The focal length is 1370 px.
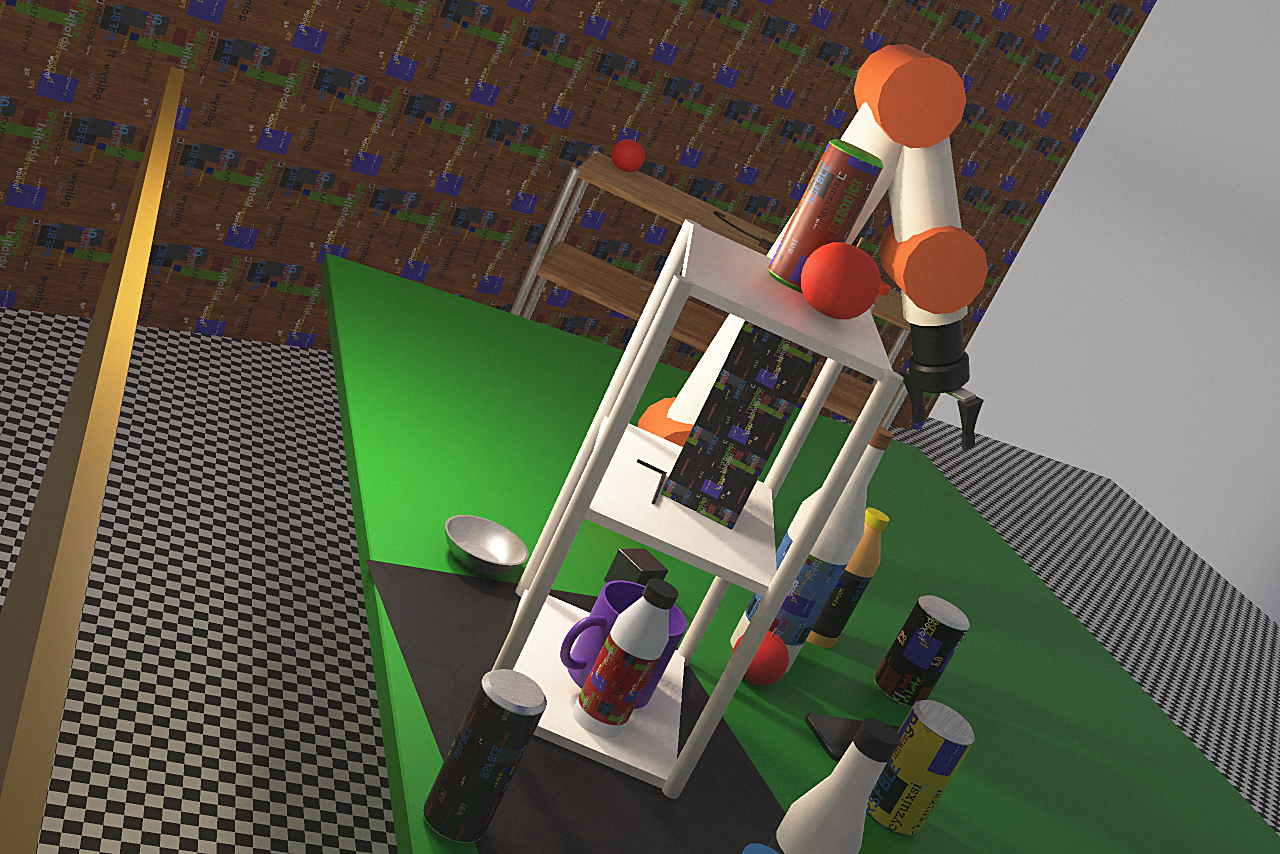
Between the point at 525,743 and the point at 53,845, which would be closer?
the point at 525,743

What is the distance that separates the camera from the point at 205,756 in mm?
2362

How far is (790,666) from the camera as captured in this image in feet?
5.106

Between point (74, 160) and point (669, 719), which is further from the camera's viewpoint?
point (74, 160)

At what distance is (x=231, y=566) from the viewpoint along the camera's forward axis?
2.926m

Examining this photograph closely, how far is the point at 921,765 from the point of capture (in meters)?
1.314

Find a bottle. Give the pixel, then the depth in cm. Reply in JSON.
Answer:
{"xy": [626, 662], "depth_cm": 122.9}

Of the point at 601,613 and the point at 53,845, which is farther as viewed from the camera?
the point at 53,845

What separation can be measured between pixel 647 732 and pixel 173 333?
294.3 centimetres

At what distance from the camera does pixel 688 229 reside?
1313mm

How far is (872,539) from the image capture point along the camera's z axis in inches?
63.79

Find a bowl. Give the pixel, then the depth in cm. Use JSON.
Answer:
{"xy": [484, 544], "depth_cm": 150.7}

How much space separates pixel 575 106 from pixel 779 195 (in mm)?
1048

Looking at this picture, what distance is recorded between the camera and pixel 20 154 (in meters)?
3.387

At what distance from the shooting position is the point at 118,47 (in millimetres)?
3389

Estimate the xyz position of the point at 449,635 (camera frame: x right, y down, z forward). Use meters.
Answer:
(-0.185, 0.202, 1.323)

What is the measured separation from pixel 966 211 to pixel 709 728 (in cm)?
487.1

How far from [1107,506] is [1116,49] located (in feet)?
7.155

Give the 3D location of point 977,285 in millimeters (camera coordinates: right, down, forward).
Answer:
(399, -167, 1613)
